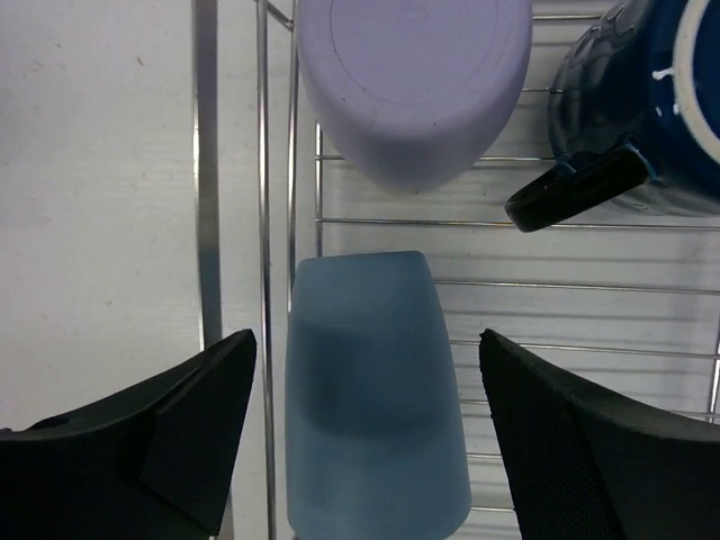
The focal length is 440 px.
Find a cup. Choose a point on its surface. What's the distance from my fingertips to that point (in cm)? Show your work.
Where the fingertips would meet: at (364, 330), depth ≈ 14.9 cm
Cup: at (376, 456), depth ≈ 15.4 cm
Forward = object depth - fingertip depth = 15.4 - 14.9 = 0.5 cm
Right of the fingertips ≈ 0.4 cm
Down from the fingertips ≈ 4.4 cm
Distance = sqrt(forward^2 + right^2 + down^2) = sqrt(0.5^2 + 0.4^2 + 4.4^2) = 4.4 cm
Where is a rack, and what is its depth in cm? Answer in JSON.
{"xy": [631, 323], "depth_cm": 23.5}
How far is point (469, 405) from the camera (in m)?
0.25
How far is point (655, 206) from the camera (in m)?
0.15
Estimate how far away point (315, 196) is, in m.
0.24
